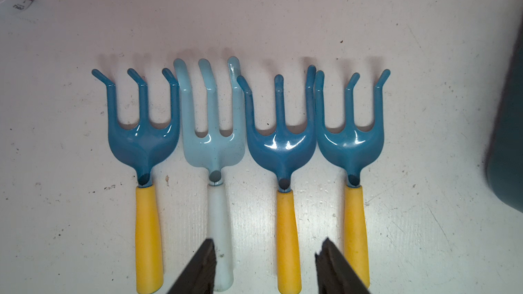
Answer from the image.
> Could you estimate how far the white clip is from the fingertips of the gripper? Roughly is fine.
roughly 296 millimeters
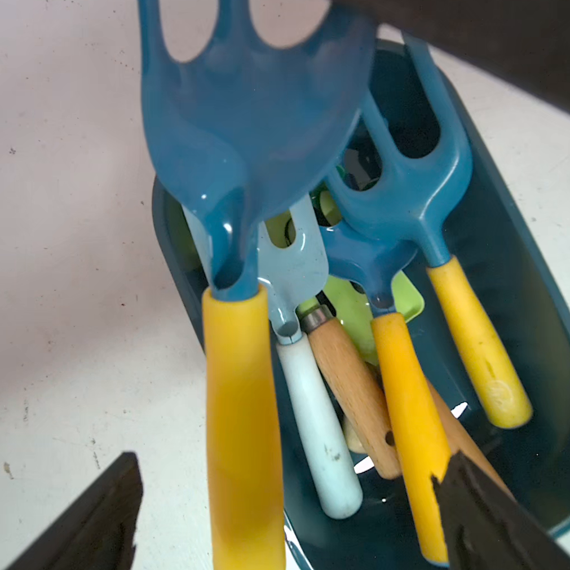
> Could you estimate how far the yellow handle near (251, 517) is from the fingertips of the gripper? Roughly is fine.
roughly 26 millimeters
